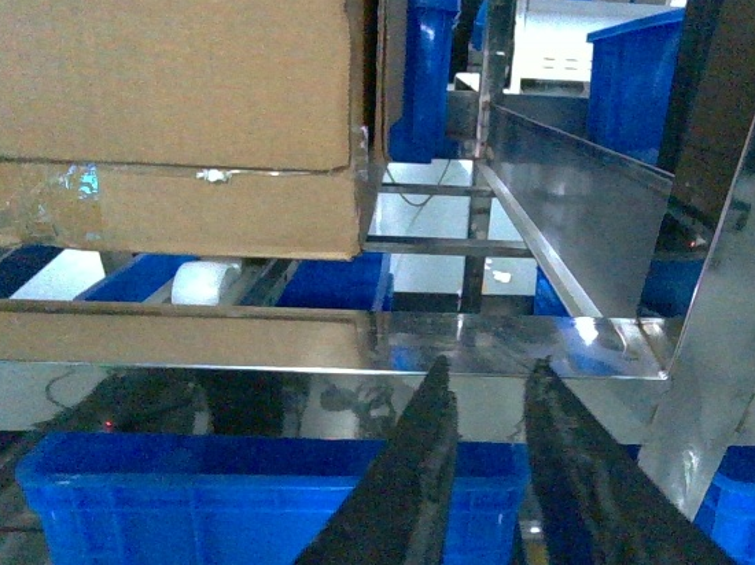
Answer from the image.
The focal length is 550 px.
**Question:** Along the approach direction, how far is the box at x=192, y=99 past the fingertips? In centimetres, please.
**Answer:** About 16.4 cm, forward only.

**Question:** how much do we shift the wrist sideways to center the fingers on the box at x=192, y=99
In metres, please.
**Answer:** For the box at x=192, y=99: 0.120 m left.

